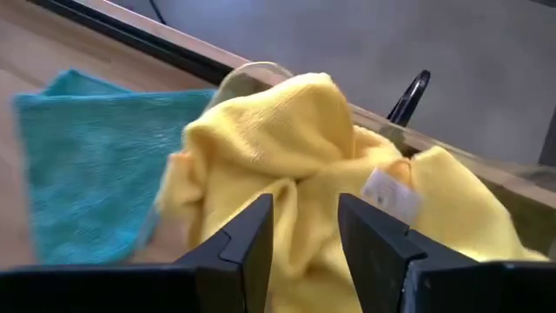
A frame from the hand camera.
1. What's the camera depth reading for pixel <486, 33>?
About 126.4 centimetres
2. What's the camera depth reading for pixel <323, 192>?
About 19.0 centimetres
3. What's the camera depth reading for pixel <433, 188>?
About 19.1 centimetres
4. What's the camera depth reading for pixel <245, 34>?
About 134.3 centimetres
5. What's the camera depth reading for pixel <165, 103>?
About 30.7 centimetres
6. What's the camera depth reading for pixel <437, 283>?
About 5.0 centimetres
